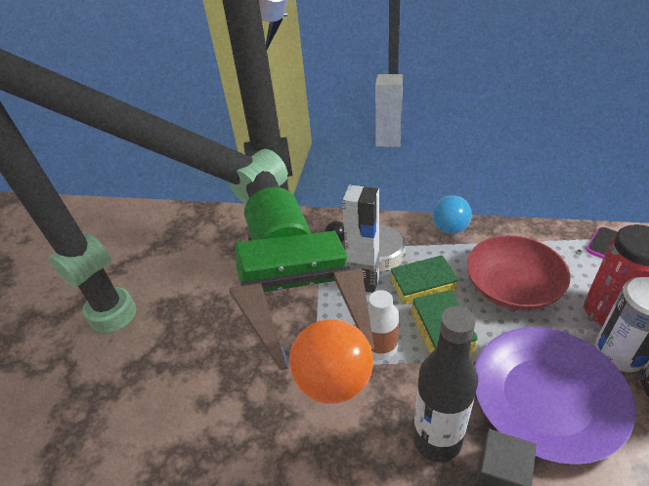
Find the depth of the box located at (363, 232). Use centimeters. Roughly is fine. Answer: 69 cm
Hey, which is nearer the camera, the bottle located at (446, 388) or the spot at pixel (46, 452)? Answer: The bottle located at (446, 388)
closer to camera: the plate located at (555, 394) or the spot at pixel (214, 36)? Answer: The plate located at (555, 394)
Which lies at a shorter distance from the camera: the spot at pixel (597, 293) or the spot at pixel (489, 257)? Answer: The spot at pixel (597, 293)
